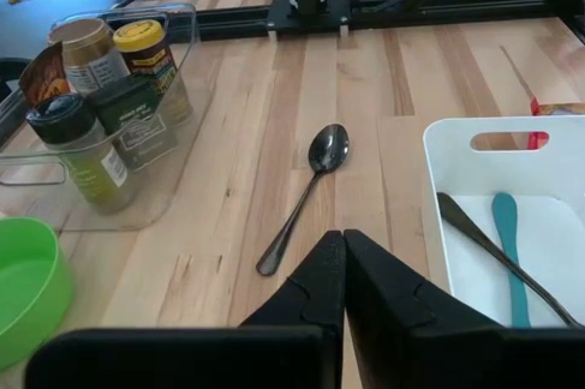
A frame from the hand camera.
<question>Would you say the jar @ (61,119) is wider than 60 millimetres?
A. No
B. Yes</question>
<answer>A.</answer>
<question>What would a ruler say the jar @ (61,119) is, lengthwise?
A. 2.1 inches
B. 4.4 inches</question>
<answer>B.</answer>
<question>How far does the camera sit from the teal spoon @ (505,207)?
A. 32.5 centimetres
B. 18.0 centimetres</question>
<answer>A.</answer>
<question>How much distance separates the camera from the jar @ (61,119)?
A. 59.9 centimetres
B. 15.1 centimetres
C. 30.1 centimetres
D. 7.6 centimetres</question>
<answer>C.</answer>
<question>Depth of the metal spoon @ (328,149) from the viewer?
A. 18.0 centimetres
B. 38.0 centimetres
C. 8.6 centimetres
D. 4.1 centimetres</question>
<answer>B.</answer>
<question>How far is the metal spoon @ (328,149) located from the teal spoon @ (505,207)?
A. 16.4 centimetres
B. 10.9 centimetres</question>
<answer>A.</answer>
